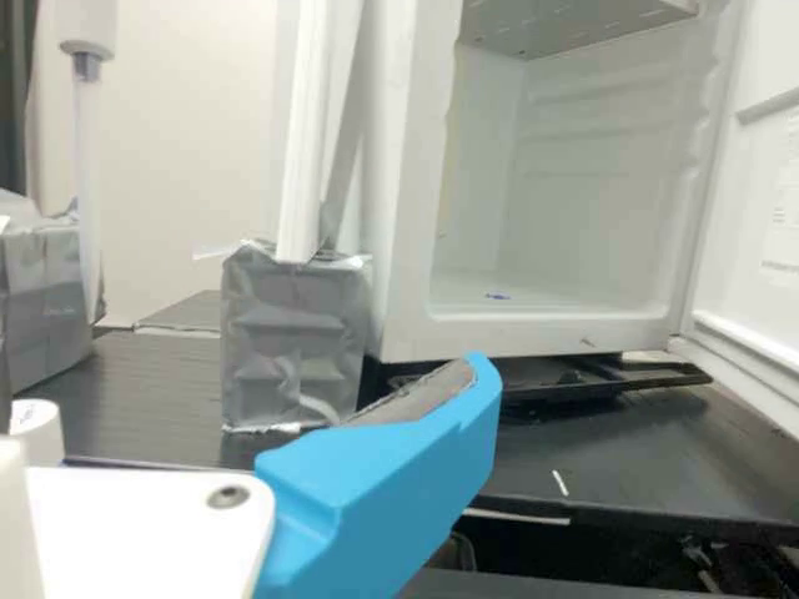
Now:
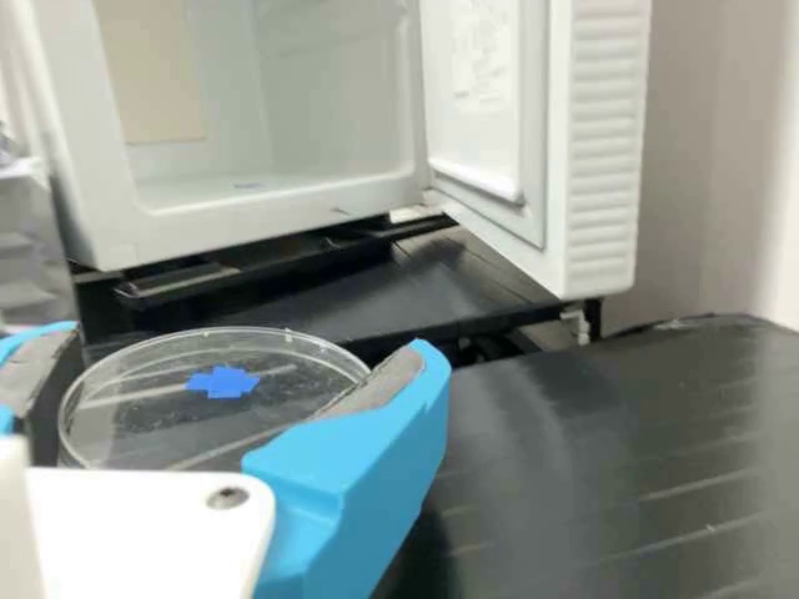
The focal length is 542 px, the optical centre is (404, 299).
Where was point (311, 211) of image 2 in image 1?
[562, 338]
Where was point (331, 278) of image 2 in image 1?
[574, 414]
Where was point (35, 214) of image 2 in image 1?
[355, 304]
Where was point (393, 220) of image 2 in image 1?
[626, 359]
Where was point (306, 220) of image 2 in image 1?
[555, 346]
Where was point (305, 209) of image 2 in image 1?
[557, 335]
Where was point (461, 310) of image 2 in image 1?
[754, 505]
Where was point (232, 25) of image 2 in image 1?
[496, 143]
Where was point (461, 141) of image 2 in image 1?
[762, 311]
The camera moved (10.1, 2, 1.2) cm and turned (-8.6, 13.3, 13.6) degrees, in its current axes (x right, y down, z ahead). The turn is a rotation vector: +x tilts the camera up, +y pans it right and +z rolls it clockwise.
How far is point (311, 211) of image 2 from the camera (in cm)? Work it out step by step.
Same point in image 1: (562, 338)
Lens distortion: small
With the camera's turn undone = (562, 338) rotated by (8.6, -13.3, -13.6) degrees = (428, 235)
Shift in x = 428 − 311 = 117 px
Pixels from centre = 428 − 404 = 24 px
Depth = (focal length × move right − pixels from centre × move ahead) / shift = (542 × 10.1 − 24 × 1.2) / 117 = (5474.2 − 28.8) / 117 = 5445.4 / 117 = 46.5 cm
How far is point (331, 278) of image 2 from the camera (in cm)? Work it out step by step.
Same point in image 1: (574, 414)
Lens distortion: small
With the camera's turn undone = (574, 414) rotated by (8.6, -13.3, -13.6) degrees = (454, 302)
Shift in x = 454 − 331 = 123 px
Pixels from centre = 454 − 404 = 50 px
Depth = (focal length × move right − pixels from centre × move ahead) / shift = (542 × 10.1 − 50 × 1.2) / 123 = (5474.2 − 60) / 123 = 5414.2 / 123 = 44.0 cm
